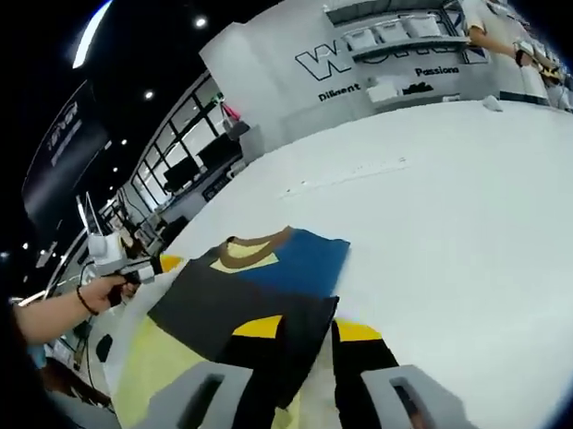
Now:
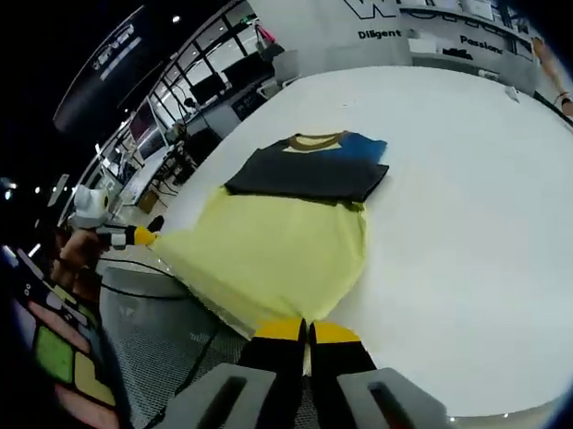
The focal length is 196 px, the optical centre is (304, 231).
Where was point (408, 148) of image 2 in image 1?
[390, 267]
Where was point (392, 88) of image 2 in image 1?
[354, 147]
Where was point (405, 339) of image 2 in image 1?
out of view
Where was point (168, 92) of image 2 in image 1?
[150, 175]
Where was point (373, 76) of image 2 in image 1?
[332, 137]
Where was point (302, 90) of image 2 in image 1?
[254, 173]
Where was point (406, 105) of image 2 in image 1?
[375, 168]
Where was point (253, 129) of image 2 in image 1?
[194, 234]
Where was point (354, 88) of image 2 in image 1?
[308, 159]
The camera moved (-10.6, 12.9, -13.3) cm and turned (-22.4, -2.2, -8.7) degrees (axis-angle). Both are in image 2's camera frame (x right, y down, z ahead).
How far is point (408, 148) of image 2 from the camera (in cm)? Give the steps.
Match in image 1: (390, 267)
Lens distortion: too large to triangulate
Depth by eye ≈ 29.1 cm
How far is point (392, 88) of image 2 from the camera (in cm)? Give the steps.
Match in image 1: (354, 147)
Lens distortion: too large to triangulate
Depth by eye ≈ 46.9 cm
